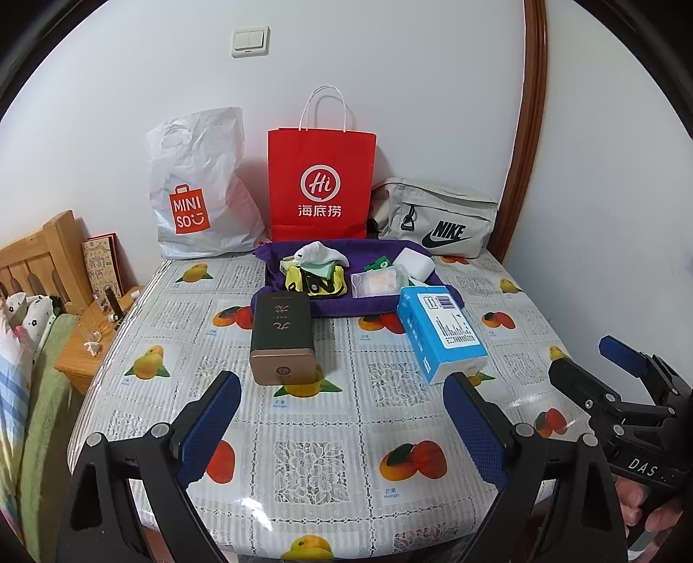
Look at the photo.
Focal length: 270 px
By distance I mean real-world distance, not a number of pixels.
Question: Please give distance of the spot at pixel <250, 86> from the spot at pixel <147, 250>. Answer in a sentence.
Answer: In the real scene, the spot at pixel <250, 86> and the spot at pixel <147, 250> are separated by 57.4 centimetres, point to point.

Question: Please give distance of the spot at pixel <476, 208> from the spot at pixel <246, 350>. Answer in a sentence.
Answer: In the real scene, the spot at pixel <476, 208> and the spot at pixel <246, 350> are separated by 63.7 centimetres, point to point.

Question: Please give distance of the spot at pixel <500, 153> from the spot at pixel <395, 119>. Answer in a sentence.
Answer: In the real scene, the spot at pixel <500, 153> and the spot at pixel <395, 119> are separated by 36.3 centimetres, point to point.

